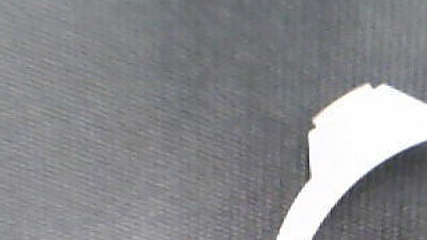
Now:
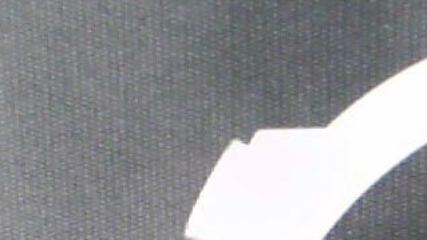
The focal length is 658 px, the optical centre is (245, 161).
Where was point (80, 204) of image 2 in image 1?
[25, 126]
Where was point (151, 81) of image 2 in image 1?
out of view
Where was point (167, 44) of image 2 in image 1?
out of view
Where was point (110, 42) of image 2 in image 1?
out of view
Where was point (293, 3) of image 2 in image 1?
out of view
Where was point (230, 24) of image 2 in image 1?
out of view
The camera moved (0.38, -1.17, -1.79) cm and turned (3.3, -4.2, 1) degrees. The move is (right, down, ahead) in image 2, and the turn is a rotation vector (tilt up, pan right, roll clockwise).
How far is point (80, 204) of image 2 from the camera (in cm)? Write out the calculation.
In image 1: (25, 126)
Lens distortion: small
Without the rotation = (25, 126) rotated by (-3.3, 4.2, -1) degrees = (77, 168)
Shift in y = 168 - 204 = -36 px
Pixels from centre = 168 - 161 = 7 px
Depth = (focal length · move down - pixels from centre · move ahead) / shift = (658 · (-1.17) - 7 · (-1.79)) / (-36) = (-769.86 - (-12.53)) / (-36) = -757.33 / (-36) = 21.0 cm
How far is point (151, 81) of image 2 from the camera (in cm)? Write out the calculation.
In image 1: out of view, so can't triangulate
Estimated depth ≈ 20.5 cm
